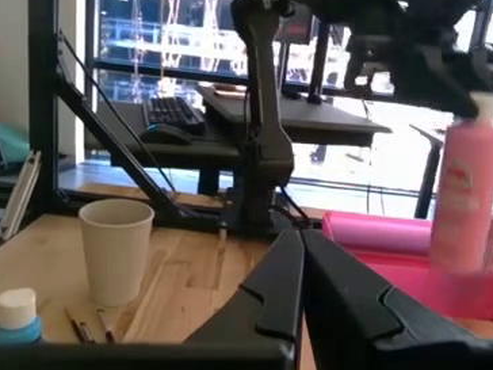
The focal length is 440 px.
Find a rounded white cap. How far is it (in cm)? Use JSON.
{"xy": [18, 308], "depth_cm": 33.6}
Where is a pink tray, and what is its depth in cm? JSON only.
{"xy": [382, 239], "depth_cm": 73.0}
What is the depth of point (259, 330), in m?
0.060
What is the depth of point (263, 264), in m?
0.083
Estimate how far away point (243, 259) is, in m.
0.660
